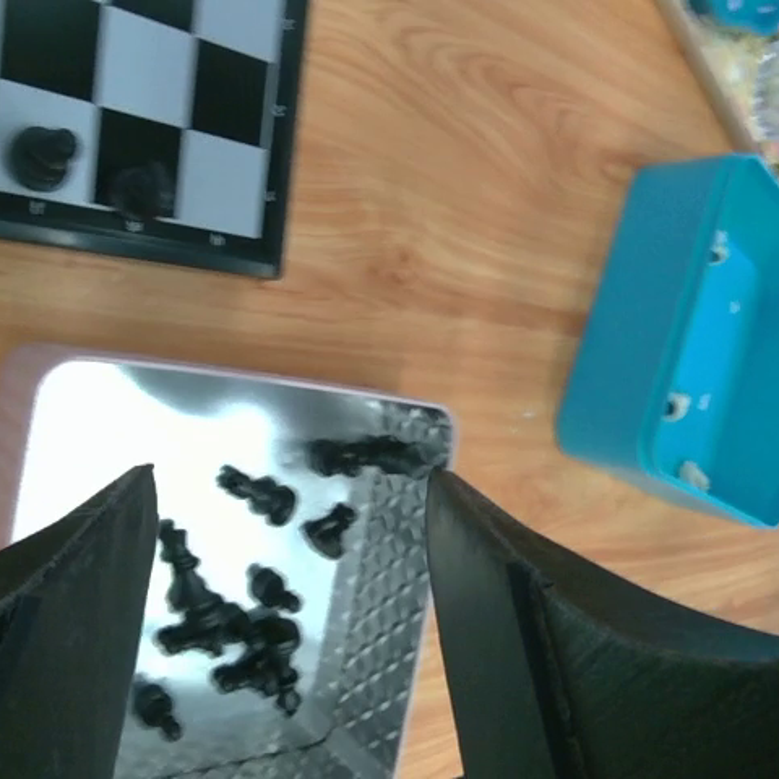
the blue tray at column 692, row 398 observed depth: 47.9 centimeters
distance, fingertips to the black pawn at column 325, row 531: 16.8 centimeters
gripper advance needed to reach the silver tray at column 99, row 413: 7.5 centimeters
